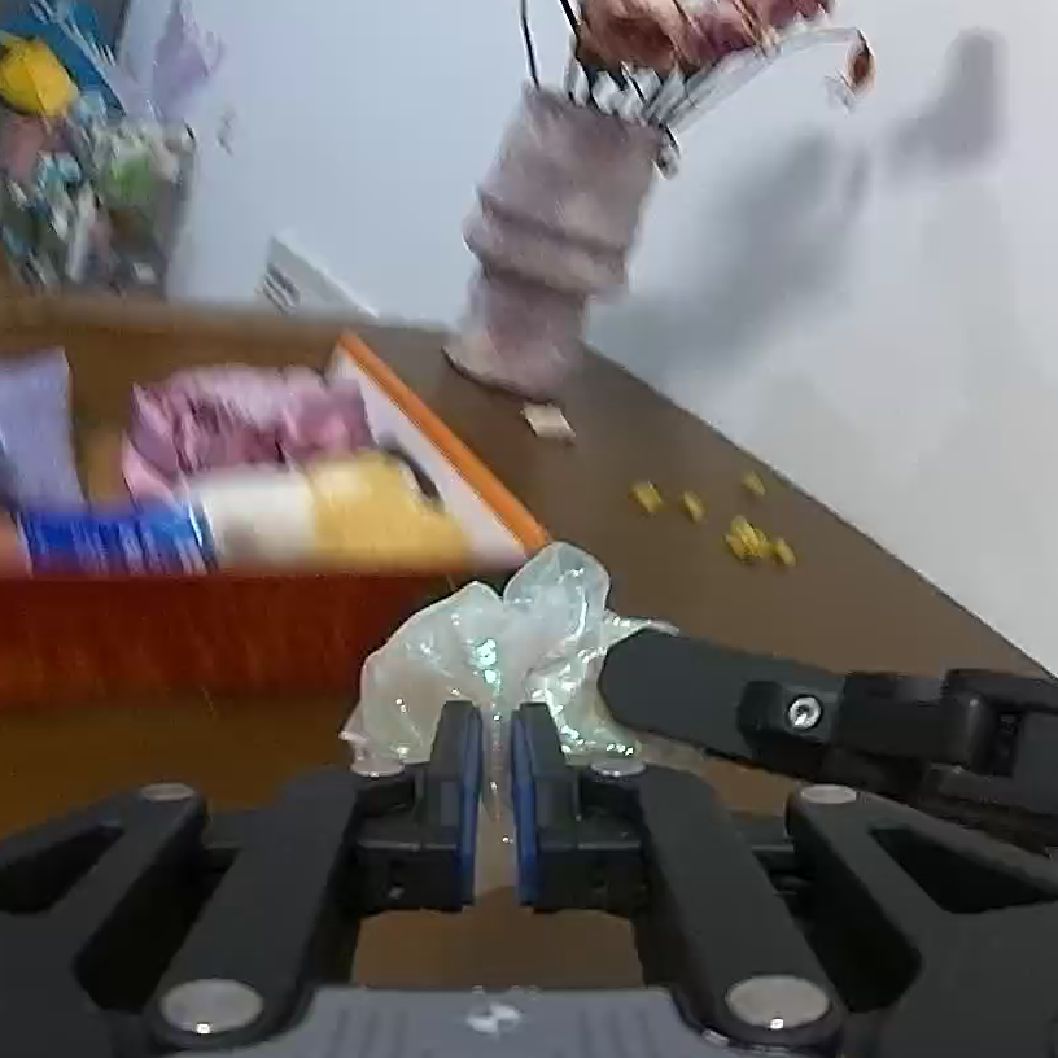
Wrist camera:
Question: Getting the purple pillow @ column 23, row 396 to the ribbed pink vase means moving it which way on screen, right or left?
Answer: right

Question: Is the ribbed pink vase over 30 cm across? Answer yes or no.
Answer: no

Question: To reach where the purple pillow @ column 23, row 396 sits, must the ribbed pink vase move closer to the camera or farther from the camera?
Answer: closer

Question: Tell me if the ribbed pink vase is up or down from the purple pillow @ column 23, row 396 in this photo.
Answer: up

